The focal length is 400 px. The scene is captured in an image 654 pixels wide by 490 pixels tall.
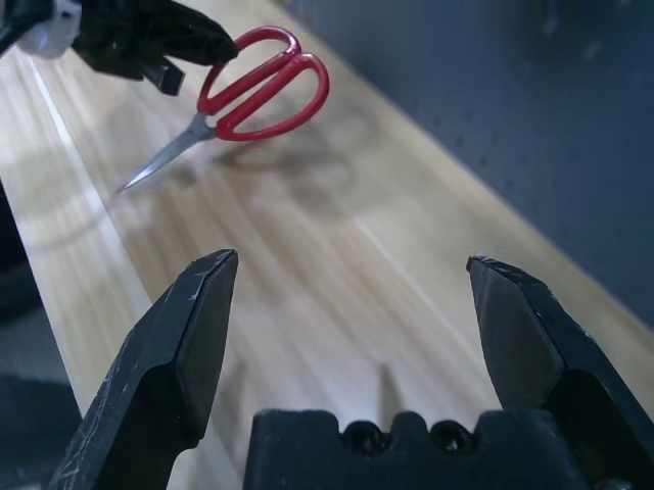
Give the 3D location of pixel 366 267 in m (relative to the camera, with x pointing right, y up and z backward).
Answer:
(0.029, -0.016, -0.256)

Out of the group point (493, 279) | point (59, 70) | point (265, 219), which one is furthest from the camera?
point (59, 70)

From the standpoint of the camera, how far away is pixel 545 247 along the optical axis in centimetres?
26.7

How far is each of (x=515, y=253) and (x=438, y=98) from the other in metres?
0.12

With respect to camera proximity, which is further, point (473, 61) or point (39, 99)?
point (39, 99)

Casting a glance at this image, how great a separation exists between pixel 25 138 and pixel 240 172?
173 mm

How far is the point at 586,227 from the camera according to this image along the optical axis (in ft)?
0.80

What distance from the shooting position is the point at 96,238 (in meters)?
0.26

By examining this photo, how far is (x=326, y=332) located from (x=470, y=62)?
0.19m

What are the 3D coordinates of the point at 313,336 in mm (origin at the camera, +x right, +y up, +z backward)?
(-4, -54, -231)

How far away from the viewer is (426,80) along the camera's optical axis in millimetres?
296

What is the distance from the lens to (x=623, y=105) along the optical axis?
196mm

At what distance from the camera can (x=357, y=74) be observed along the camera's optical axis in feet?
1.19

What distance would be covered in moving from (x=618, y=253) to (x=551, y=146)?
73 mm

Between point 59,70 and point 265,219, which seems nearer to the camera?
point 265,219

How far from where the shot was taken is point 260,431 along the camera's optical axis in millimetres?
60

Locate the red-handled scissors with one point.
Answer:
(260, 82)

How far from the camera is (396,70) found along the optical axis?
31.8 cm
